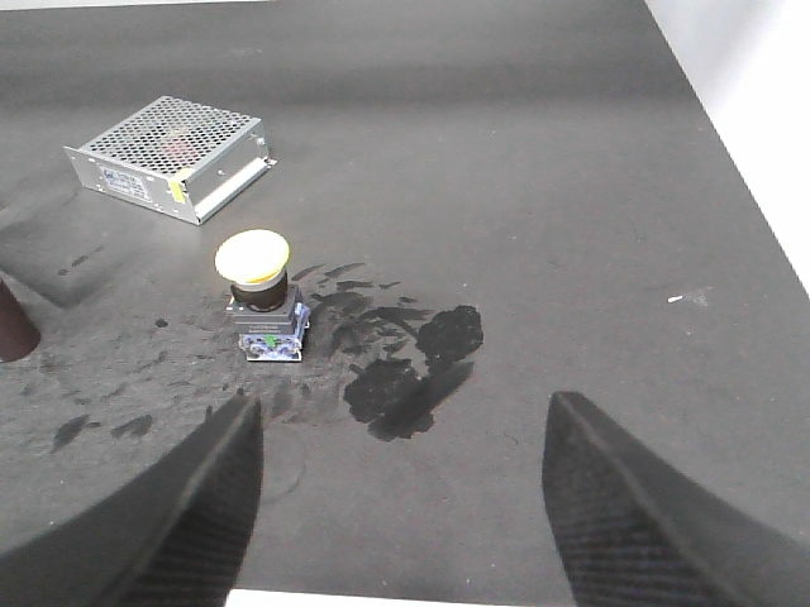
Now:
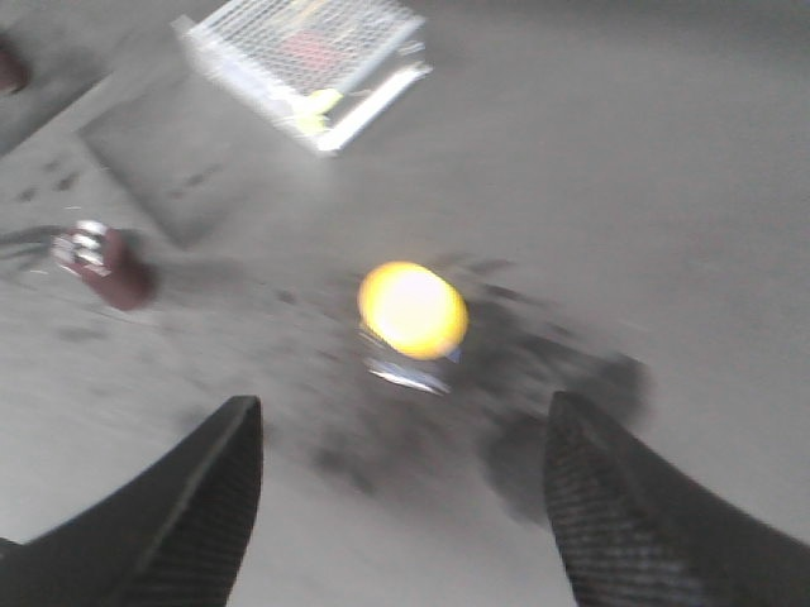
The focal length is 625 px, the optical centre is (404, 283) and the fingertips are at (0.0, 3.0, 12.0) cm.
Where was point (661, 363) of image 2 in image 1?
[490, 305]
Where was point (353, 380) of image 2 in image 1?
[224, 368]
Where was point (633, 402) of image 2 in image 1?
[471, 335]
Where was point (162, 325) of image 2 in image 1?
[43, 365]
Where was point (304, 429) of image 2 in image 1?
[182, 415]
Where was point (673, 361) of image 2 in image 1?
[500, 301]
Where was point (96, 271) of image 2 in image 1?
out of view
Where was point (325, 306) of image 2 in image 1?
[197, 322]
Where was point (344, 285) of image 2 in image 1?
[214, 305]
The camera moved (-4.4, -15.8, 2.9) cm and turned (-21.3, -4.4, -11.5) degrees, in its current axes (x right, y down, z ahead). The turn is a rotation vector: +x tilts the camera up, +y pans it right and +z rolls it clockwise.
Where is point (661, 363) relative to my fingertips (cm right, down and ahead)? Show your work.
Match in image 1: (490, 305)
Lens distortion: small
With the camera's turn undone = (490, 305) rotated by (21.3, 4.4, 11.5) degrees = (564, 88)
Disparity in y = 88 - 363 = -275 px
Pixels from centre = 88 - 283 = -195 px
Depth = (focal length * move down - pixels from centre * move ahead) / disparity = (625 * (-15.8) - (-195) * 2.9) / (-275) = (-9875 - (-565.5)) / (-275) = -9309.5 / (-275) = 33.9 cm
Right of the camera = (x - centre x) * depth / focal length = (661 - 404) * 33.9 / 625 = 13.9 cm
Down from the camera = (y - centre y) * depth / focal length = (363 - 283) * 33.9 / 625 = 4.3 cm
From the fingertips = (right, down, depth) - fingertips = (13.9, 4.3, 33.9) - (0.0, 3.0, 12.0) = (13.9, 1.3, 21.9) cm
Between the fingers? no
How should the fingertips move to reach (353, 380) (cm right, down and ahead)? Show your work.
Match in image 1: (224, 368)
Lens distortion: small
With the camera's turn undone = (224, 368) rotated by (21.3, 4.4, 11.5) degrees = (281, 101)
Disparity in y = 101 - 380 = -279 px
Pixels from centre = 101 - 283 = -182 px
Depth = (focal length * move down - pixels from centre * move ahead) / disparity = (625 * (-15.8) - (-182) * 2.9) / (-279) = (-9875 - (-527.8)) / (-279) = -9347.2 / (-279) = 33.5 cm
Right of the camera = (x - centre x) * depth / focal length = (353 - 404) * 33.5 / 625 = -2.7 cm
Down from the camera = (y - centre y) * depth / focal length = (380 - 283) * 33.5 / 625 = 5.2 cm
From the fingertips = (right, down, depth) - fingertips = (-2.7, 5.2, 33.5) - (0.0, 3.0, 12.0) = (-2.7, 2.2, 21.5) cm
Between the fingers? no
